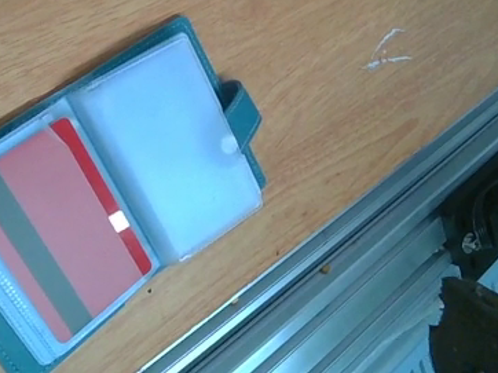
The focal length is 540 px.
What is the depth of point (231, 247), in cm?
29.4
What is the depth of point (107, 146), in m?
0.241
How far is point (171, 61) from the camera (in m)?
0.248
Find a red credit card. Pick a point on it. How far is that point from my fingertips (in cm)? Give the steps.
Where the fingertips would meet: pixel (179, 306), depth ≈ 9.5 cm
Red credit card: pixel (44, 205), depth ≈ 22.7 cm
Ahead = object depth - fingertip depth = 22.7 - 9.5 = 13.2 cm
Right of the fingertips ≈ -5.6 cm
Down from the fingertips ≈ 0.4 cm
Total distance = √(ahead² + right² + down²) = √(13.2² + (-5.6)² + 0.4²) = 14.3 cm
